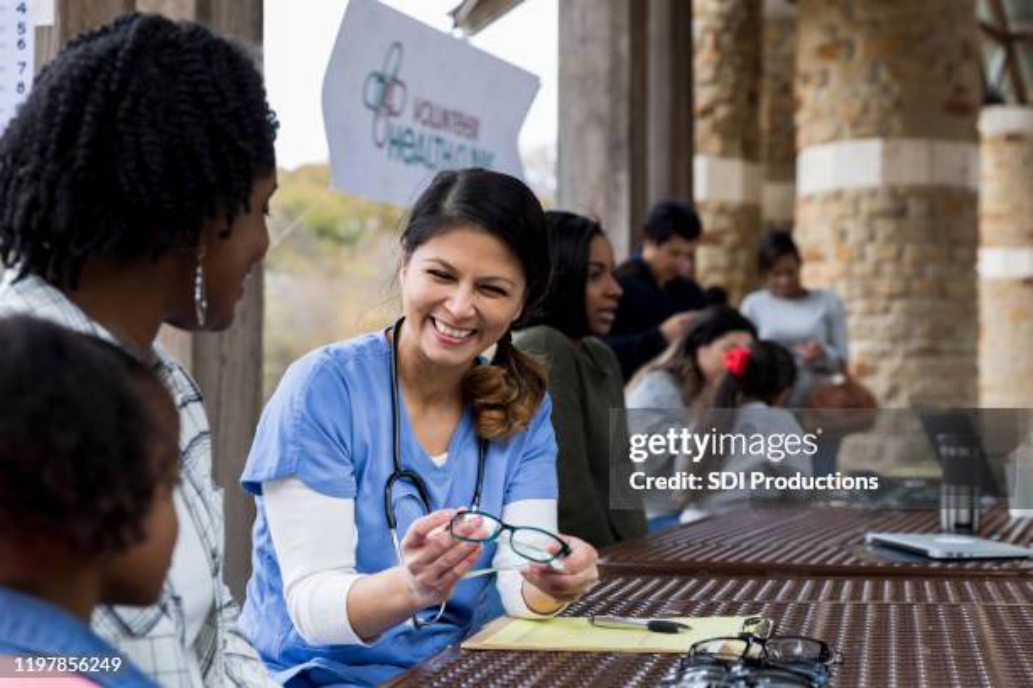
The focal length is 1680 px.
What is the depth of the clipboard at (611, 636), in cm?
200.8
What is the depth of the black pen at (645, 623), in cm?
207.0
